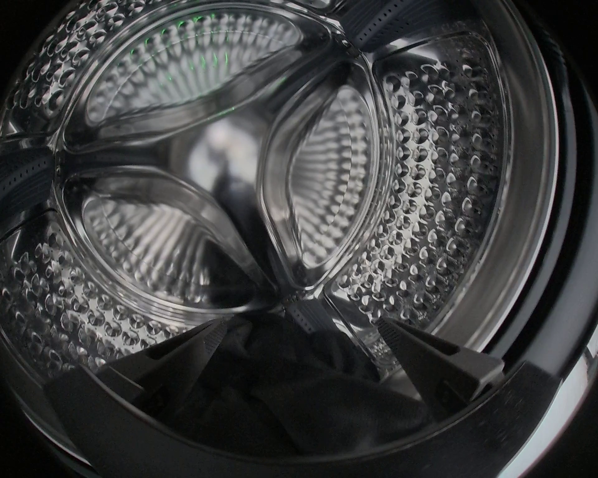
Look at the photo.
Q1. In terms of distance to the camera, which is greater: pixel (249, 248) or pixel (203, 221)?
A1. pixel (249, 248)

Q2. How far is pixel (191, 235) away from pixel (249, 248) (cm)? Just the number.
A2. 7.3

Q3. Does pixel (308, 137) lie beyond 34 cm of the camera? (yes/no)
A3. no

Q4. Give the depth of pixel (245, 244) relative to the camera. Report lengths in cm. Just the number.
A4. 20.0

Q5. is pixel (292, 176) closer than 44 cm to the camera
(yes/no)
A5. yes

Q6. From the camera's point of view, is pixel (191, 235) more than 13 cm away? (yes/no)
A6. yes

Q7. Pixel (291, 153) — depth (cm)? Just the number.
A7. 17.5

